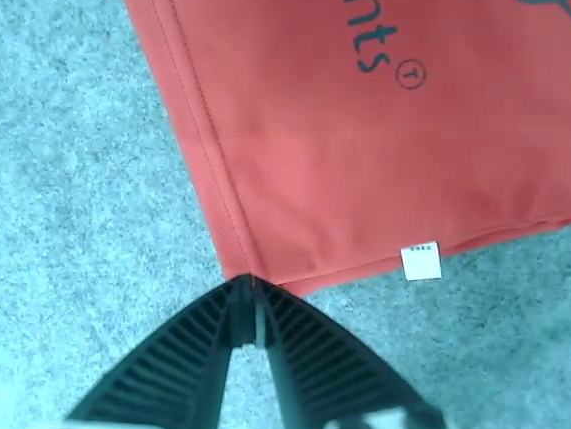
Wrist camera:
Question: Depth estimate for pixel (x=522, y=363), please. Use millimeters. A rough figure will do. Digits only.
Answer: 227

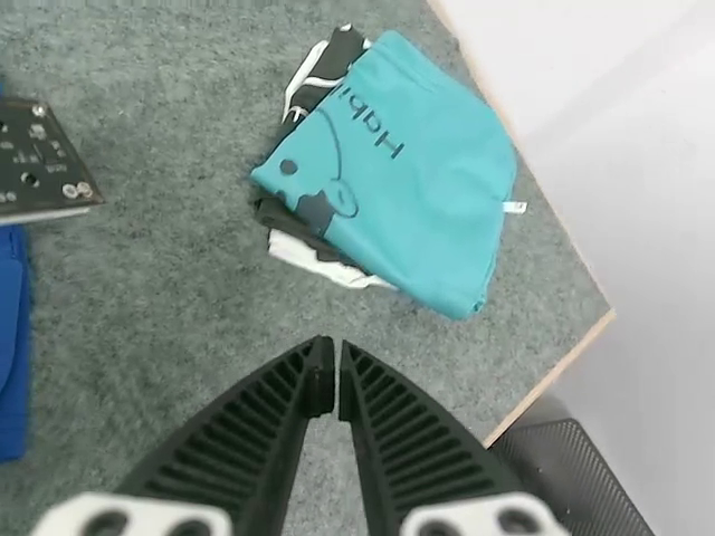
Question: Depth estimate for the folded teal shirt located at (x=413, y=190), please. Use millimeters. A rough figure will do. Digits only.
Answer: 310

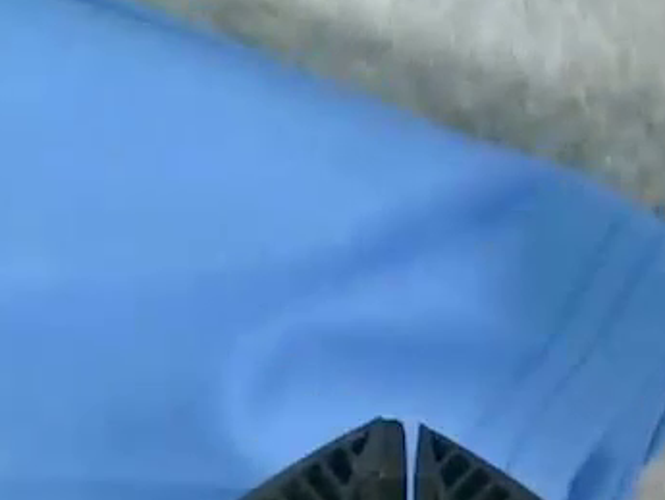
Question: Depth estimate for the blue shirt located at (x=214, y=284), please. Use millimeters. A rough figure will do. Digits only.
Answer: 167

